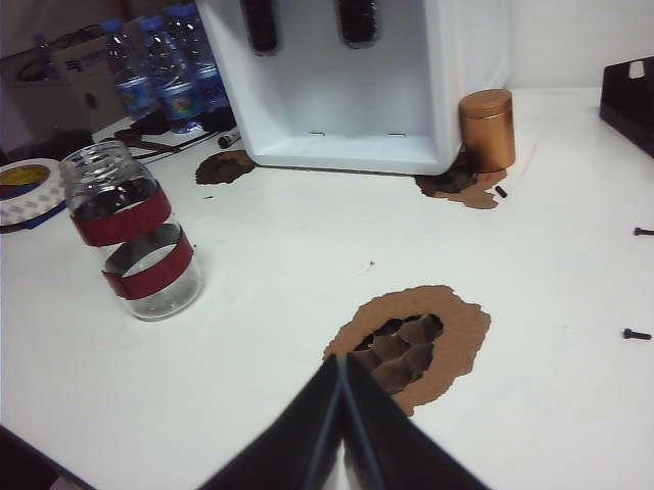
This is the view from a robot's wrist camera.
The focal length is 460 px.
The estimated depth of the spot at x=595, y=428 from the camera is 0.228 m.
Taking depth into account, the spot at x=514, y=57 and the spot at x=159, y=135 are 0.529 m apart.
Subtracting the depth of the spot at x=613, y=92 from that of the spot at x=514, y=57 gives 0.120 m.
Measured from the camera, the farther of the spot at x=159, y=135 and the spot at x=132, y=192 is the spot at x=159, y=135.
